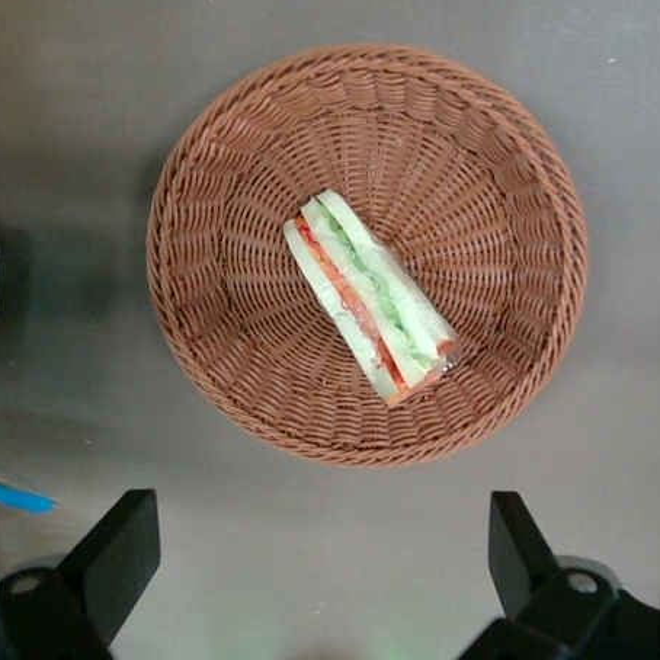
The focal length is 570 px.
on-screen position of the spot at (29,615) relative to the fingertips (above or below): Below.
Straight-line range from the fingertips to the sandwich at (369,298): 18.7 centimetres.
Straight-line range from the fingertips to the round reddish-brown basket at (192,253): 28.1 centimetres.
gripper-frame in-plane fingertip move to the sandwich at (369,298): Right 1.3 centimetres and up 3.4 centimetres.
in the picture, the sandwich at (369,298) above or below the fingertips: Above.
